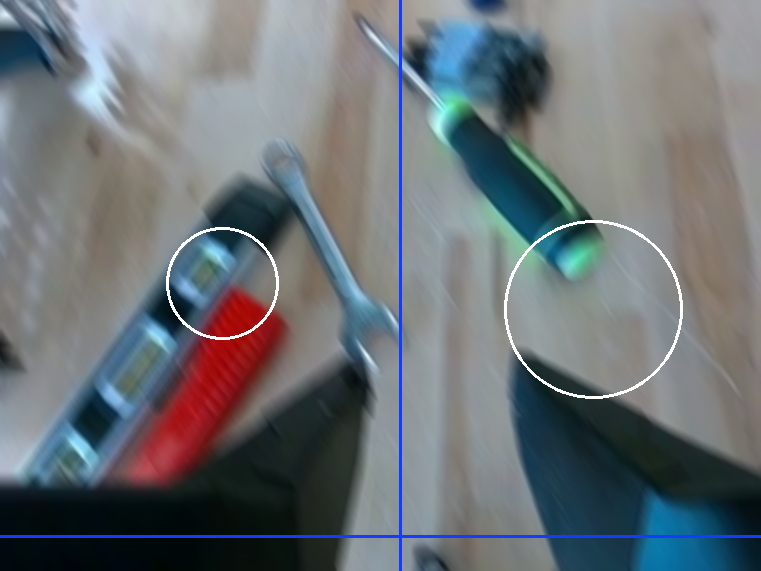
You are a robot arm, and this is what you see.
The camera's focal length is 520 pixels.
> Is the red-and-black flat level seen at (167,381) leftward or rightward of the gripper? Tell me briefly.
Pretty sure it's left.
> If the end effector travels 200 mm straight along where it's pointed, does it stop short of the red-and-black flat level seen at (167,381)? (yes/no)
No
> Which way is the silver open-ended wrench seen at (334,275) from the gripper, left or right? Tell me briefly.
Pretty sure it's left.
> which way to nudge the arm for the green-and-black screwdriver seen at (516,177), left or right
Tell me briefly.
I'm going with right.
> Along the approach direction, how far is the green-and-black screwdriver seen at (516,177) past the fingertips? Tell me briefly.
Around 134 mm forward.
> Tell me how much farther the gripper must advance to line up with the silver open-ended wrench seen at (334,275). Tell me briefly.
Estimated 148 mm.
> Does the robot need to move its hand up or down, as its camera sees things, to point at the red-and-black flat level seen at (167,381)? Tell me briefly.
I'd say down.
